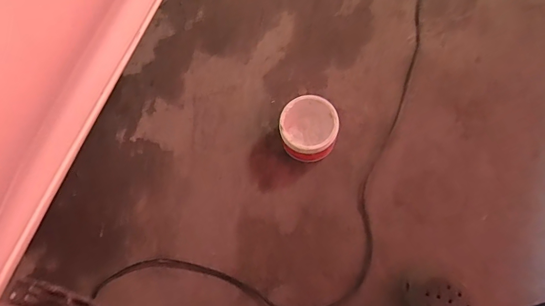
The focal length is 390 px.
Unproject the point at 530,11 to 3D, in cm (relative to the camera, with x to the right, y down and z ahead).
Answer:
(41.4, -22.7, 62.4)

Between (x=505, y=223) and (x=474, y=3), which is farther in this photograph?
(x=474, y=3)

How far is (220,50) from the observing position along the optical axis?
2.717ft

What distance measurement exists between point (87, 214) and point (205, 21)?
0.467 meters

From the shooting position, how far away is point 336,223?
70.9 centimetres

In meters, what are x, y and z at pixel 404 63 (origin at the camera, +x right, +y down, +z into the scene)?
(0.266, -0.182, 0.785)

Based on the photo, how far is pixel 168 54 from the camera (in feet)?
2.740

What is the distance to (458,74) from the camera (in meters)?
0.765

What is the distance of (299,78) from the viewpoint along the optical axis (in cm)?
79.9

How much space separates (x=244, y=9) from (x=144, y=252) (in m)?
0.539

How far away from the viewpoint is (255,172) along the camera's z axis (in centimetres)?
75.7

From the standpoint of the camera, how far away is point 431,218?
27.41 inches

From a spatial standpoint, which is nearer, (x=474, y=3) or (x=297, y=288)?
(x=297, y=288)

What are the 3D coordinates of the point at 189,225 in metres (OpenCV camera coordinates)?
(-0.158, 0.138, 0.740)

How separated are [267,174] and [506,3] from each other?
530 mm

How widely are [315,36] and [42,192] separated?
0.582m

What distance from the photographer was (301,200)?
73.2 cm

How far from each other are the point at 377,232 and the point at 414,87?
11.81 inches

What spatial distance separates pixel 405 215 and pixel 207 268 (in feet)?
1.215

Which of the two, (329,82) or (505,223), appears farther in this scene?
(329,82)

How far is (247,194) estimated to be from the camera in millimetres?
750
